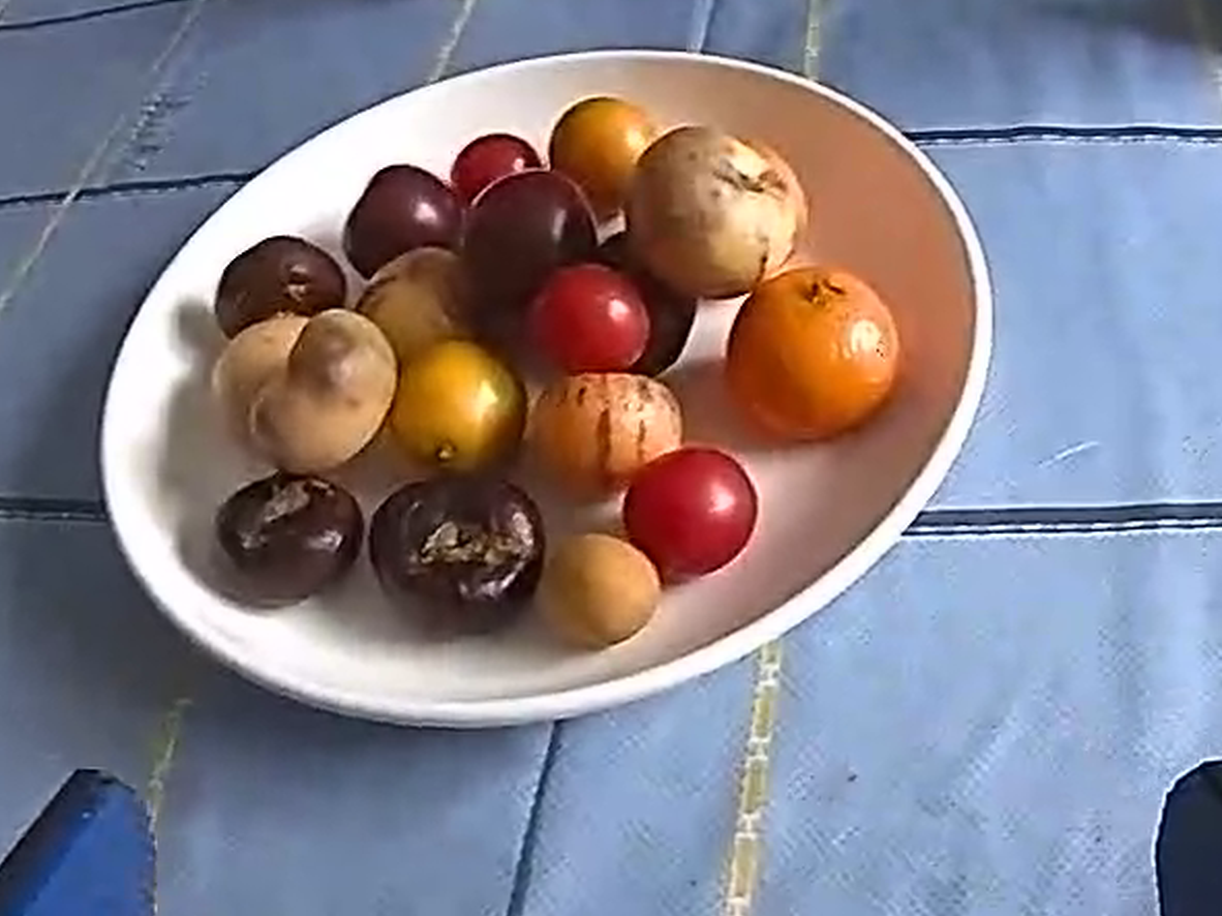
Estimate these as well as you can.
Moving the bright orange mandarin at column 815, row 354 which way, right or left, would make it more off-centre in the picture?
right
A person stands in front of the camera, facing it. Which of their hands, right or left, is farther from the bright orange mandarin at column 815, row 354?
right
